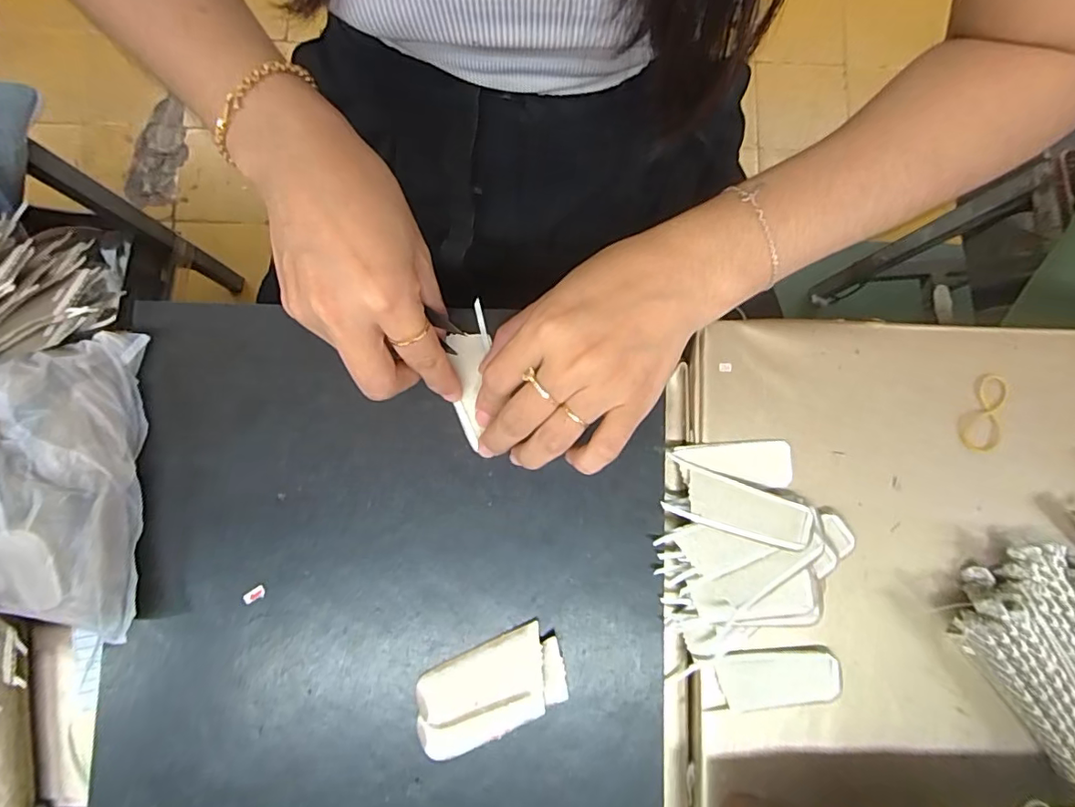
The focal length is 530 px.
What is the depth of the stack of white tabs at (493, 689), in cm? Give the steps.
Edges: (416, 729), (562, 656)
Physical span ≈ 8.6 cm
Span in pixels = √((562 - 416)² + (729 - 656)²) = 163 px
Depth = focal length · physical span / span in pixels = 530 · 8.6 / 163 = 28.0 cm
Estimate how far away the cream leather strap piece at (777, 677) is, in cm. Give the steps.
Edges: (718, 685), (841, 672)
Physical span ≈ 7.2 cm
Span in pixels = √((841 - 718)² + (685 - 672)²) = 124 px
Depth = focal length · physical span / span in pixels = 530 · 7.2 / 124 = 30.8 cm
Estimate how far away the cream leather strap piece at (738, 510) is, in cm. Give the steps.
Edges: (687, 490), (810, 536)
Physical span ≈ 7.5 cm
Span in pixels = √((810 - 687)² + (536 - 490)²) = 131 px
Depth = focal length · physical span / span in pixels = 530 · 7.5 / 131 = 30.3 cm
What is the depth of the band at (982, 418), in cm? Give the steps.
Edges: (988, 373), (976, 451)
Physical span ≈ 4.9 cm
Span in pixels = √((988 - 976)² + (451 - 373)²) = 79 px
Depth = focal length · physical span / span in pixels = 530 · 4.9 / 79 = 32.9 cm
